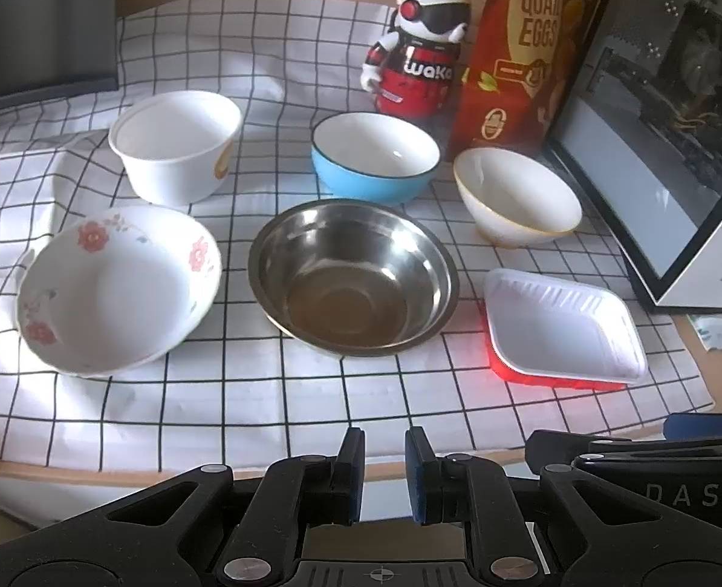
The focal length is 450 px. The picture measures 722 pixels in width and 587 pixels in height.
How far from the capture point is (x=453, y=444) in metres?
0.31

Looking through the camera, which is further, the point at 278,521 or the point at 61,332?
the point at 61,332

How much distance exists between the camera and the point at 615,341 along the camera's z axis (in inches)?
15.96

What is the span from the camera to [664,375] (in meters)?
0.41

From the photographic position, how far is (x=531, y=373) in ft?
1.09

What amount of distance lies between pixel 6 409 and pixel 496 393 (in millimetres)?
412

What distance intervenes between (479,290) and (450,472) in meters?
0.36

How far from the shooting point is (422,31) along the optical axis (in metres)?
0.47

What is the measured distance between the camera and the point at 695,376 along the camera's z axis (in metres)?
0.41

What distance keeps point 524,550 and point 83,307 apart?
38.8 cm

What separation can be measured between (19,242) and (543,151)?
73.5cm

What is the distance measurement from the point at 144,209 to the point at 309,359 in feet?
0.70

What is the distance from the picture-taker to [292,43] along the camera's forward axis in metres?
0.57

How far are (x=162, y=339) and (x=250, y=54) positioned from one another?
0.41 m

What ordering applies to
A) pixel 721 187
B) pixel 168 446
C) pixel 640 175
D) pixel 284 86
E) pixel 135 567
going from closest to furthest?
pixel 135 567 → pixel 168 446 → pixel 721 187 → pixel 640 175 → pixel 284 86

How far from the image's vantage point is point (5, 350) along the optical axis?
31.5 centimetres

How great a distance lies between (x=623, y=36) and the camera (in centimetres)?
45.6

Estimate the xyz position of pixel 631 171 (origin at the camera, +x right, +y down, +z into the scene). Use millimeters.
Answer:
(338, -161, 486)

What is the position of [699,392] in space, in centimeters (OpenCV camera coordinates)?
(38.5, 10.6, 40.1)

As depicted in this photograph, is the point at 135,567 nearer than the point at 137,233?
Yes

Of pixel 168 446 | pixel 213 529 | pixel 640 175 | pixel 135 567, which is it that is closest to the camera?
pixel 135 567

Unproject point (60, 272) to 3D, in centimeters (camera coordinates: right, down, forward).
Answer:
(-26.8, -2.4, 34.0)

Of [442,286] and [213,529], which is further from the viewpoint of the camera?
[442,286]
